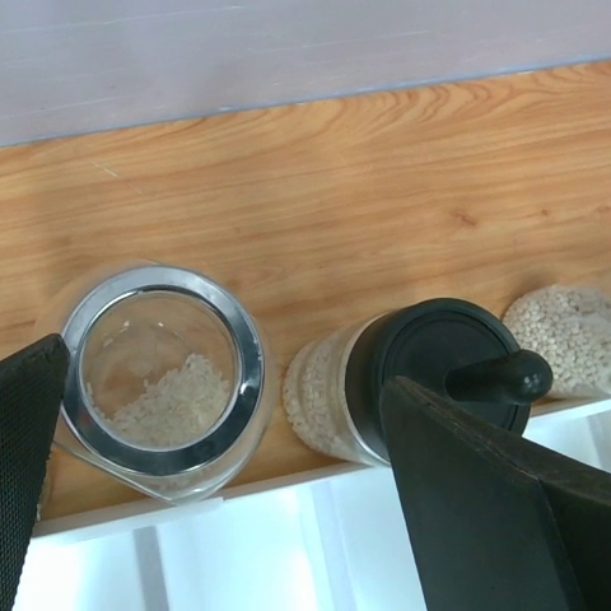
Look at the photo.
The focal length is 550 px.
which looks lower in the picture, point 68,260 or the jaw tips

The jaw tips

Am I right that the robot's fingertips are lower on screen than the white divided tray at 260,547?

No

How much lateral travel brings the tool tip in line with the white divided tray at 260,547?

Right 1.9 centimetres

